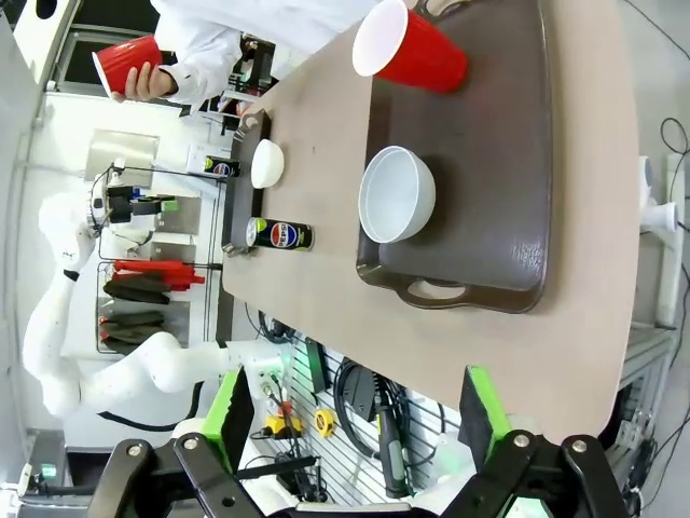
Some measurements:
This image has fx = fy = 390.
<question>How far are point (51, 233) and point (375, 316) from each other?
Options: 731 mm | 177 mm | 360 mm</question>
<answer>731 mm</answer>
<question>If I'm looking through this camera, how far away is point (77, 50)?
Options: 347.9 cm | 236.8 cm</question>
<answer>347.9 cm</answer>
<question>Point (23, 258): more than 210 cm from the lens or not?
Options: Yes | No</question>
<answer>Yes</answer>
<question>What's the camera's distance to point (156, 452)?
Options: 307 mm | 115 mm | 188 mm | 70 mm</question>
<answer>115 mm</answer>
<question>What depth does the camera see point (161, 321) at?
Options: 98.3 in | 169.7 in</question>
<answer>169.7 in</answer>
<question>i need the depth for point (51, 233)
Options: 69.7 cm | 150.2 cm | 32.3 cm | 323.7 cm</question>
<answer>69.7 cm</answer>
